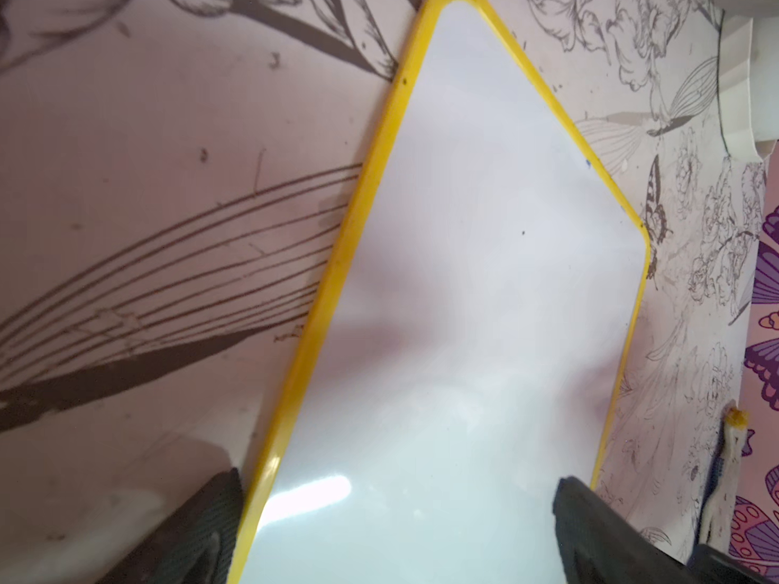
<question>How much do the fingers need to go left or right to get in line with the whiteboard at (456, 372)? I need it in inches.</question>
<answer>0.9 in right</answer>
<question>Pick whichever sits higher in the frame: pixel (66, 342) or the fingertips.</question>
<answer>pixel (66, 342)</answer>
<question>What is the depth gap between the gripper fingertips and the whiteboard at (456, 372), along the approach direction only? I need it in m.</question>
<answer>around 0.048 m</answer>
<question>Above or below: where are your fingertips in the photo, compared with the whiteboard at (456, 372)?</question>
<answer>below</answer>
